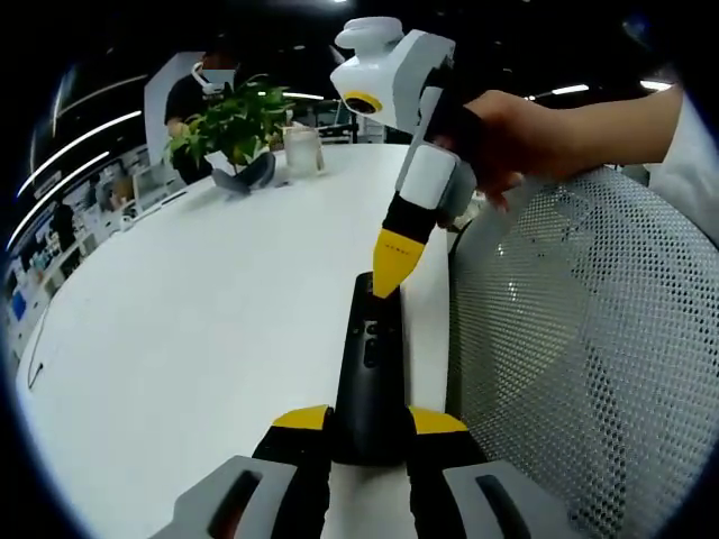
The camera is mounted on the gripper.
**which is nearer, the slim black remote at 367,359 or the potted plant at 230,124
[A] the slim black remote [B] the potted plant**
A

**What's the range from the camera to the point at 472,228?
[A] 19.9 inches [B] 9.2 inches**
B

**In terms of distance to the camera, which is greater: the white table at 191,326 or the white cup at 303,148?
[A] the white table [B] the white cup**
B

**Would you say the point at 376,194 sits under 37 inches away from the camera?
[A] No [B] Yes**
B

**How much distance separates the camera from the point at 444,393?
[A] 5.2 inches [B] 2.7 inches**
A

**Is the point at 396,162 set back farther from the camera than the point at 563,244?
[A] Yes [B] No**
A

